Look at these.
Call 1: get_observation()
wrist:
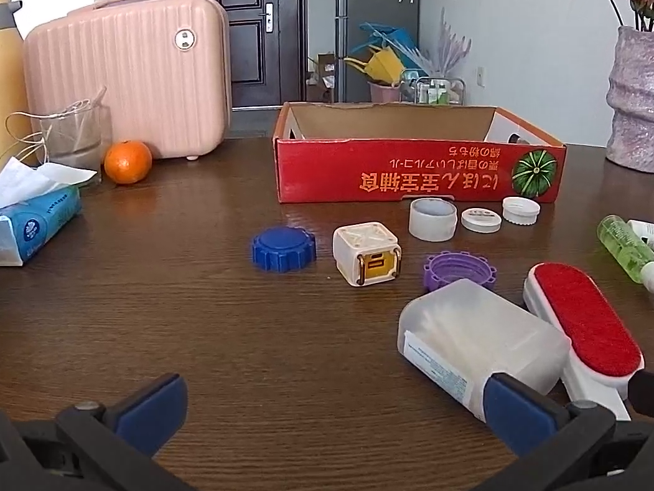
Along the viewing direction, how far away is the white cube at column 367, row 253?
340 millimetres
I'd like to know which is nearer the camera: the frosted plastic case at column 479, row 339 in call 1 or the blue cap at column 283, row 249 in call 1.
The frosted plastic case
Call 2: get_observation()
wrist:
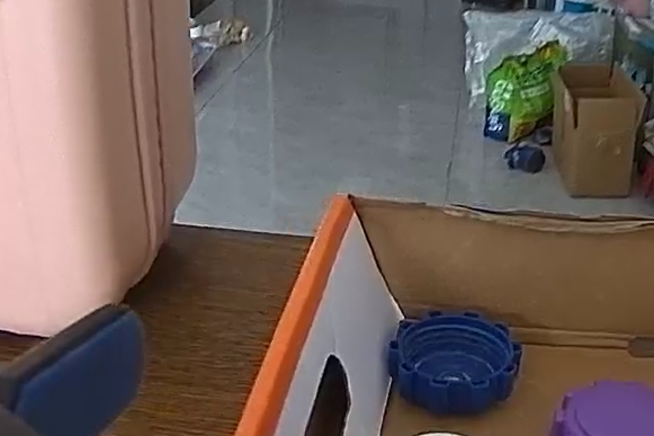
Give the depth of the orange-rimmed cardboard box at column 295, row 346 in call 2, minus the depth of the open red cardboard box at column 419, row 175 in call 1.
-222 millimetres
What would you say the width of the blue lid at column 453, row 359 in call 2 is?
52 millimetres
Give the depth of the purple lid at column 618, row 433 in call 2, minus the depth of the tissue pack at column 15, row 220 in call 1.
-67 millimetres
